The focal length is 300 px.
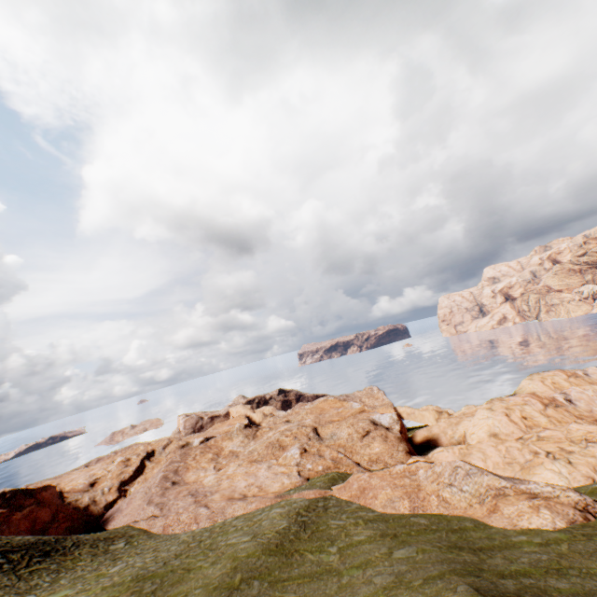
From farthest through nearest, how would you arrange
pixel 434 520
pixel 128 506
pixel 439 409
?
1. pixel 439 409
2. pixel 128 506
3. pixel 434 520

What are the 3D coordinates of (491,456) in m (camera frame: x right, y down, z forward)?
(16.30, 13.38, 25.27)

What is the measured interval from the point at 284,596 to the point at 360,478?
1532 cm

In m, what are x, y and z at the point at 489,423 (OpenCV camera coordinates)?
(20.19, 13.28, 31.59)

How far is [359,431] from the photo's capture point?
1652 inches

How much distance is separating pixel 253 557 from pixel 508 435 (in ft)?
88.1

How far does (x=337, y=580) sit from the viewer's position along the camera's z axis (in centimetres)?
1323

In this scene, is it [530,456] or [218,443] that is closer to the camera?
[530,456]

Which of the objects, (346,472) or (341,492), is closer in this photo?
(341,492)

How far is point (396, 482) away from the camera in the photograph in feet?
77.7

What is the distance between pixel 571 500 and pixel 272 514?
64.1 ft

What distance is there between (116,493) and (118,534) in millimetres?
24070

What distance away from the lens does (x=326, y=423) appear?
169 ft

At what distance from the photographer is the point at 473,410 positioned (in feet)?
156

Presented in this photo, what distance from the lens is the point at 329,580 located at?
13.4 meters

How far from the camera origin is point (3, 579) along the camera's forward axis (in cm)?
1997

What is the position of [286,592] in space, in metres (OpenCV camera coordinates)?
(-0.51, 12.78, 12.96)

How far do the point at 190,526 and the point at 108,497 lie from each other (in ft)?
99.9

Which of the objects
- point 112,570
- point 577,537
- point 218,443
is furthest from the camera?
point 218,443

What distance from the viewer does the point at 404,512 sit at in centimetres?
2011

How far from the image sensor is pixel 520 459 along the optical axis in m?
23.6

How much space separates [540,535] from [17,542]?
37.5 meters

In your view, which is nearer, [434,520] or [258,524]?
[434,520]
